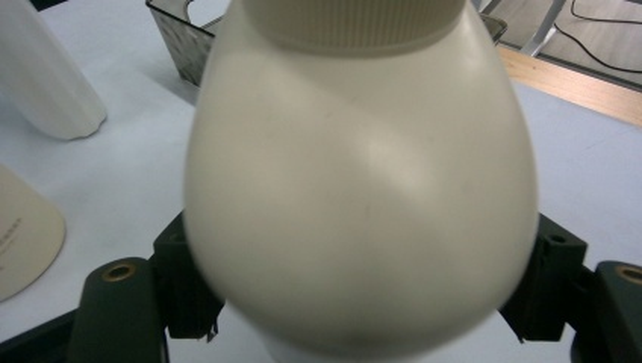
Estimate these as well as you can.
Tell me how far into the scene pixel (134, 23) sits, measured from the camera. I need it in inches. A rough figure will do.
16 inches

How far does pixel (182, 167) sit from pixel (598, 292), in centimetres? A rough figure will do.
27 centimetres

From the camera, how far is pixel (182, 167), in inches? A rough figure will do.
11 inches

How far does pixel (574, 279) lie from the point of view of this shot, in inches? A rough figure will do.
3 inches

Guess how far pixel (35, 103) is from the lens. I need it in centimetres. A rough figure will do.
26 centimetres

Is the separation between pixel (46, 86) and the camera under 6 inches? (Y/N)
N

